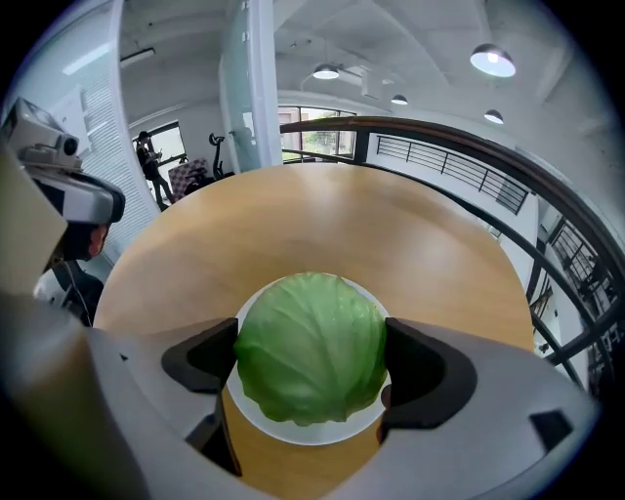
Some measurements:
The cabbage seen at (x=311, y=347) or point (x=405, y=126), farther from camera? -> point (x=405, y=126)
The cabbage seen at (x=311, y=347) and point (x=402, y=183): distance in centimeters? -> ~56.6 centimetres
Point (x=402, y=183): how much farther than point (x=246, y=258) in centimeters? -> ~23.4 centimetres
Could you check which is nearer to the camera, point (x=298, y=234) or point (x=234, y=308)? -> point (x=234, y=308)
Please give distance of point (x=186, y=251) from point (x=298, y=234). I need it in centimeters. -> ~21.5 centimetres
